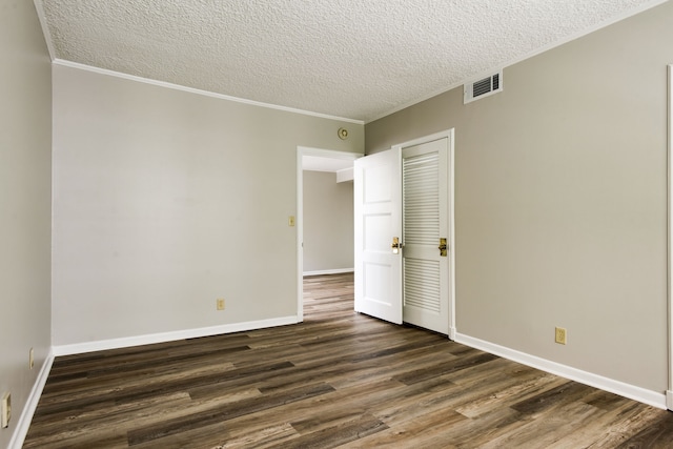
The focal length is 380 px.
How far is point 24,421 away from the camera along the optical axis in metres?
2.04

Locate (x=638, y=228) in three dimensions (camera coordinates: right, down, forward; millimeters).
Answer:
(1952, 27, 2438)

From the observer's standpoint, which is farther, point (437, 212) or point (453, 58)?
point (437, 212)

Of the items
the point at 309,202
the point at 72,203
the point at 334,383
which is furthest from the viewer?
the point at 309,202

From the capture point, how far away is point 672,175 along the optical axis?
2281 mm

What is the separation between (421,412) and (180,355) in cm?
217

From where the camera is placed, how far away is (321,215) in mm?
9328

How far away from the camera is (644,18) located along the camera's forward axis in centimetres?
242

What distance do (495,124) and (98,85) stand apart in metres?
3.62

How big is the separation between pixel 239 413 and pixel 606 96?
3209mm

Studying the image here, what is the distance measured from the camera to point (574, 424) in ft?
7.11

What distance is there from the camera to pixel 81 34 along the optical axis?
9.21 feet

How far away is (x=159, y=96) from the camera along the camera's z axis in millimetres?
3738

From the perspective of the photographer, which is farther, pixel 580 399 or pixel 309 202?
pixel 309 202

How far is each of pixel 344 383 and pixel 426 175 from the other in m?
2.38

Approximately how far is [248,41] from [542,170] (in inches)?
98.7

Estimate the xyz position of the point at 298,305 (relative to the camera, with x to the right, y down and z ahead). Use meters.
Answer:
(-0.46, 0.97, 4.54)

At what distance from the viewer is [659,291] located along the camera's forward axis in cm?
235

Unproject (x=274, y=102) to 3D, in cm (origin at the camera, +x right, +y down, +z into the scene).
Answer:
(-70, -139, 431)

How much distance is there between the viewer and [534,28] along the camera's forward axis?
8.91 ft

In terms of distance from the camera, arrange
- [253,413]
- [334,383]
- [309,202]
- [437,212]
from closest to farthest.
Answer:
[253,413]
[334,383]
[437,212]
[309,202]

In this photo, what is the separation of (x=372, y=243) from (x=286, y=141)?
165 cm

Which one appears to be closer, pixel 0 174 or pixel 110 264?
pixel 0 174
